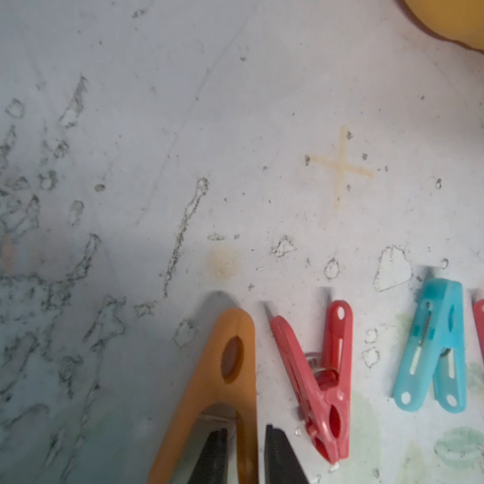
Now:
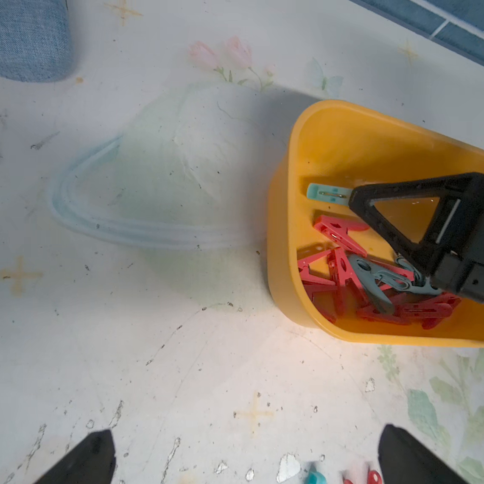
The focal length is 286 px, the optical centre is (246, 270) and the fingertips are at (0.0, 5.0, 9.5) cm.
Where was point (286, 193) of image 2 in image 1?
out of view
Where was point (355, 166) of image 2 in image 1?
out of view
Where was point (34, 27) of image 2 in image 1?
out of view
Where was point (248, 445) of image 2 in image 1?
[330, 219]
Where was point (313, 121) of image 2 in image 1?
out of view
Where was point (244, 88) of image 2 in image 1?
out of view
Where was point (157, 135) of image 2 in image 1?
out of view
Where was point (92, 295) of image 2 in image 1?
out of view
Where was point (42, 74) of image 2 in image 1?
out of view
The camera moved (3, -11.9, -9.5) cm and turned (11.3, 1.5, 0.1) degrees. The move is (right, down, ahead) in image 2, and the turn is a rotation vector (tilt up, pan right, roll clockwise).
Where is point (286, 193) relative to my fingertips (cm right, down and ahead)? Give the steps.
Same point in image 1: out of view, so can't triangulate
Depth by eye: about 19.0 cm
Right of the camera: about 2.7 cm
Down from the camera: about -4.8 cm
From the fingertips = (right, down, depth) - fingertips = (2.7, -4.8, 19.0) - (0.0, 5.0, 9.5) = (2.7, -9.8, 9.5) cm
Would the fingertips close on that exact spot? no
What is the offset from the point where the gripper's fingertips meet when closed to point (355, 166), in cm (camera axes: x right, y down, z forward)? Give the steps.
Same point in image 1: out of view, so can't triangulate
Depth by eye: about 26.9 cm
Right of the camera: about 10.3 cm
Down from the camera: about -9.3 cm
From the fingertips = (right, down, depth) - fingertips = (10.3, -9.3, 26.9) - (0.0, 5.0, 9.5) = (10.3, -14.3, 17.4) cm
Would the fingertips close on that exact spot? no
